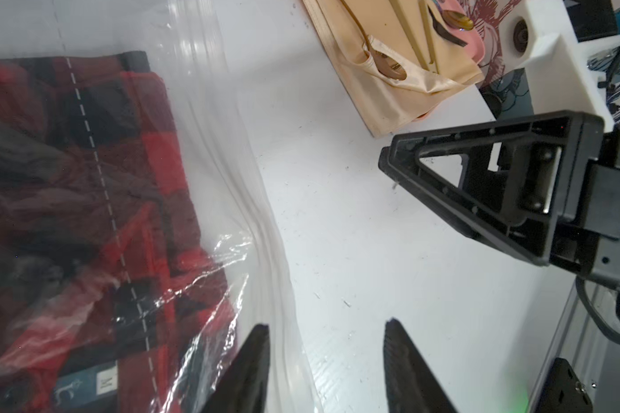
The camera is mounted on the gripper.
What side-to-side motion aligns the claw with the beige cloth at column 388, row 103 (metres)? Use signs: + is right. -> +0.075
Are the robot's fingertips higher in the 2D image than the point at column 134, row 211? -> no
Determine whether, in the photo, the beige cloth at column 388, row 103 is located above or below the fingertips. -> above
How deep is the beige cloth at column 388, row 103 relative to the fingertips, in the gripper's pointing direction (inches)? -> 11.4
